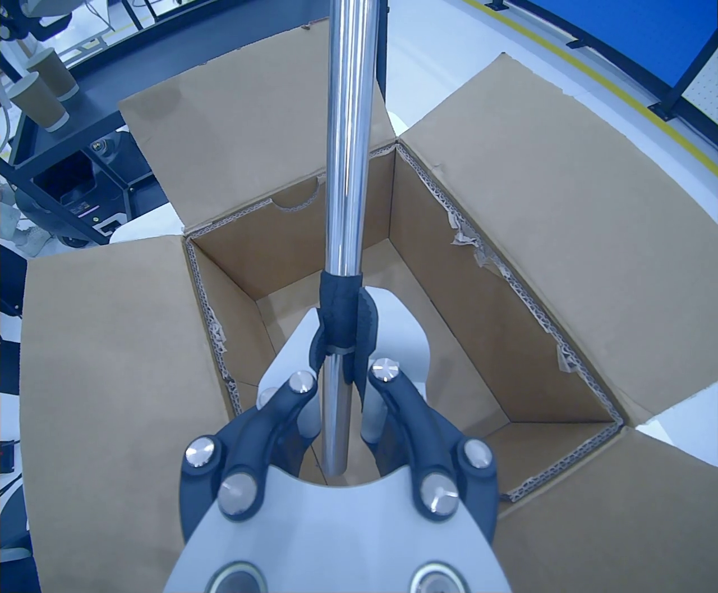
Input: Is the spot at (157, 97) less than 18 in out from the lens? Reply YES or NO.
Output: YES
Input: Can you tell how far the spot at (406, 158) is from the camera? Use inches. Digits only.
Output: 10.4
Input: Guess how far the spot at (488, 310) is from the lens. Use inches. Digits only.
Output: 9.9
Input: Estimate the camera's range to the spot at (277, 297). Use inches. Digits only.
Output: 15.2
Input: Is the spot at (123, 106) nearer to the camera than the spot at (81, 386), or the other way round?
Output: spot at (81, 386)
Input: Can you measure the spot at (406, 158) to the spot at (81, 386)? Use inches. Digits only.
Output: 12.5
